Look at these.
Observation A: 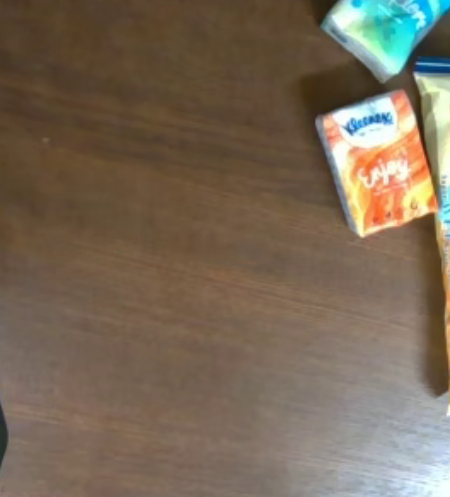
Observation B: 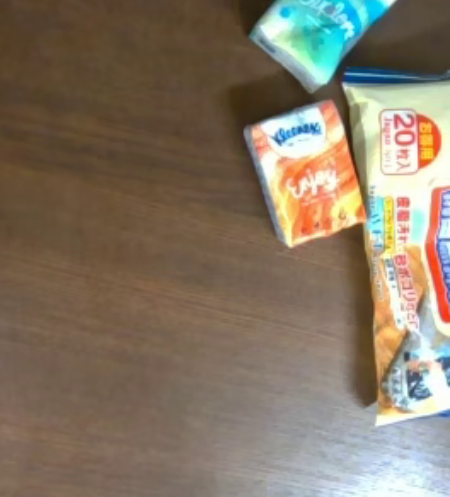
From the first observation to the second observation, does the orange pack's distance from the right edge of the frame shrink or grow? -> grow
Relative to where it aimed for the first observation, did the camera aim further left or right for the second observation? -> right
